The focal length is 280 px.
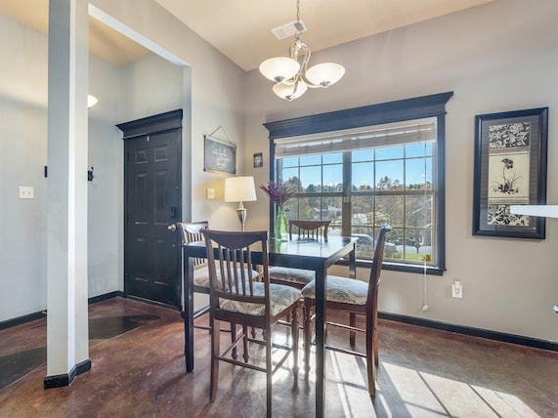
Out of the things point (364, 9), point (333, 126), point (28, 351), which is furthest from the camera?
point (333, 126)

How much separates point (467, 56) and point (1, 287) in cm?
482

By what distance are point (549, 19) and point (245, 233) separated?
119 inches

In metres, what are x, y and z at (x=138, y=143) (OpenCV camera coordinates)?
(-1.79, -0.84, 3.43)

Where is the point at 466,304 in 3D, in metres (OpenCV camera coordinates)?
(1.71, 0.87, 2.62)

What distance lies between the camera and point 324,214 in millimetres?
3290

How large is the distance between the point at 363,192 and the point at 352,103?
993 mm

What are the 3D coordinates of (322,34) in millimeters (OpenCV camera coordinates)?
(456, -1842, 2942)

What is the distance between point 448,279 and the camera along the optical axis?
8.85ft

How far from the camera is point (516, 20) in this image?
95.8 inches

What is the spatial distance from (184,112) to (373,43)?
212 centimetres

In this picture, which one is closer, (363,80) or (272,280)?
(272,280)

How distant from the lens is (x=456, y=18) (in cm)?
262

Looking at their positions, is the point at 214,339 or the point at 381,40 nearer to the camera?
the point at 214,339

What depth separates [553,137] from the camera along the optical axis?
234 cm

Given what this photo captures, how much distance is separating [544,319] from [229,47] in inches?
156

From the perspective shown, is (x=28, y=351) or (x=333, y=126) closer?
(x=28, y=351)

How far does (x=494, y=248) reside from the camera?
8.31 feet

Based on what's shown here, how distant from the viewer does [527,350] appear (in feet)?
7.72

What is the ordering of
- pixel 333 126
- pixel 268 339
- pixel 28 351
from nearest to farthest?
pixel 268 339 → pixel 28 351 → pixel 333 126

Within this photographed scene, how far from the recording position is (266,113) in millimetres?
3550

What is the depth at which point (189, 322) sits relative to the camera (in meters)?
1.93

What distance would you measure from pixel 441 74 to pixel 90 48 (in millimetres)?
3758
